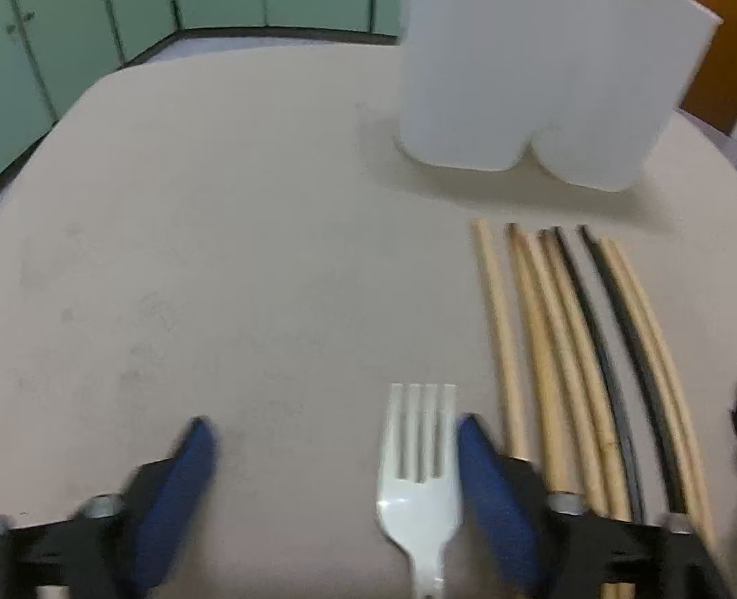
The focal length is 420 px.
**Where in the image can you see the white two-compartment holder?**
(540, 44)

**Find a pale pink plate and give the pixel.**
Not in the image.

**From the camera's viewpoint, is pixel (403, 325) closer in than pixel (385, 32)?**
Yes.

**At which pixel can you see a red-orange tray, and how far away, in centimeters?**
Can't see any red-orange tray.

**Locate a beige table and estimate the distance from the camera (centimeters).**
(198, 270), 14.7 centimeters

**Point to the white plastic fork, then give the depth in centimeters.**
(420, 502), 10.6 centimeters

